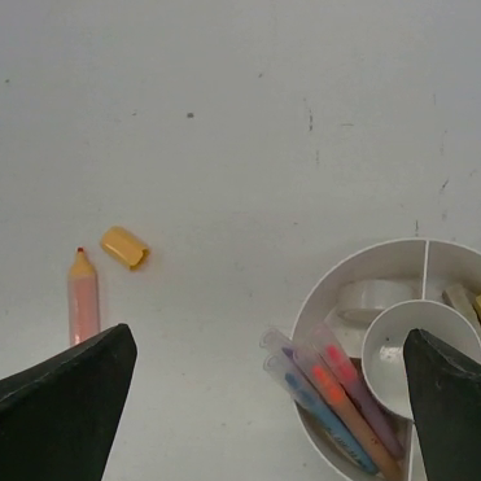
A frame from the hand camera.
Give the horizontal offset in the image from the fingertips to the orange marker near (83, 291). left 16.6cm
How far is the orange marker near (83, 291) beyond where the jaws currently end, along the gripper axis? ~17.8cm
